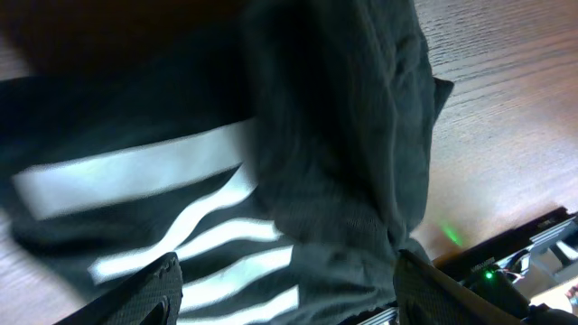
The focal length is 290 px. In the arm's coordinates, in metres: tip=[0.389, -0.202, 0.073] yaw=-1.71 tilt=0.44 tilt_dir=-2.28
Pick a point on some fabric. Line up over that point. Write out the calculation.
Fabric: at (236, 157)
Where the gripper would land: (249, 175)
Gap right in the image ≈ -0.003 m
Gap up in the image ≈ 0.009 m
Image right, in the arm's axes = (cos(yaw), sin(yaw)) = (cos(-1.71), sin(-1.71)) = (-0.139, -0.990)
Image up, in the arm's axes = (-sin(yaw), cos(yaw)) = (0.990, -0.139)
Move = gap right × image right + gap up × image up = -0.003 × (-0.139, -0.990) + 0.009 × (0.990, -0.139) = (0.009, 0.002) m
Goal = tip + move = (0.389, -0.202) + (0.009, 0.002) = (0.398, -0.200) m
Length of the move = √(0.009² + 0.002²) = 0.009 m
Lined up before moving (within 0.02 m)? 0.009 < 0.02, so yes
